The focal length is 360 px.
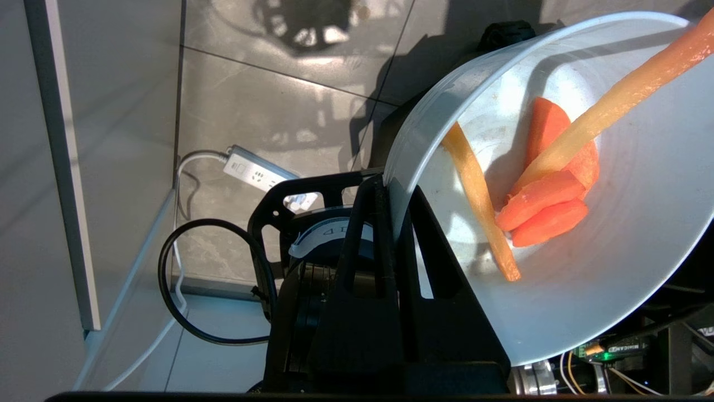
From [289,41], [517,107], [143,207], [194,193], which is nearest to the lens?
[517,107]

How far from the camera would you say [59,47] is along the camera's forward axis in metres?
0.253

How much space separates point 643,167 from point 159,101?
1.805ft

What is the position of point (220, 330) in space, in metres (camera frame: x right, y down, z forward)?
(-0.350, 0.328, 0.945)

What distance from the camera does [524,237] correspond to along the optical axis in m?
0.203

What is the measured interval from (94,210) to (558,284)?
1.320 feet

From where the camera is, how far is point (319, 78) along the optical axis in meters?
0.676

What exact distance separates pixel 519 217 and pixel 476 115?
0.195ft

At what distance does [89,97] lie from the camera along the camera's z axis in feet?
1.011

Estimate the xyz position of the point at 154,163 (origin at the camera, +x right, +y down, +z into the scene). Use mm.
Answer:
(-300, -61, 544)

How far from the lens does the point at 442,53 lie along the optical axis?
670 mm

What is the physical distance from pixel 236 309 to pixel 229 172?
1.488ft

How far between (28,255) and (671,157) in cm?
40.4

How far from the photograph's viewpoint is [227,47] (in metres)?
0.625

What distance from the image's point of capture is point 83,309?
1.237 ft

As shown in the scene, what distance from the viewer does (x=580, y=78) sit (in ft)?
0.581

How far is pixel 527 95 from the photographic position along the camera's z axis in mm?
183

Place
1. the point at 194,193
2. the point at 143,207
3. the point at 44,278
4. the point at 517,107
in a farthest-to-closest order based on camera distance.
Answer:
the point at 194,193, the point at 143,207, the point at 44,278, the point at 517,107

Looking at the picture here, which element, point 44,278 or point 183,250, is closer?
point 44,278

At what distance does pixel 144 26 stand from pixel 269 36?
24.8cm

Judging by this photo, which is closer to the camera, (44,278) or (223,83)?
(44,278)

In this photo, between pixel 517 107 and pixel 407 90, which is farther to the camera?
pixel 407 90

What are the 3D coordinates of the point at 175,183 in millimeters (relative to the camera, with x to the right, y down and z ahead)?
(-353, -41, 715)
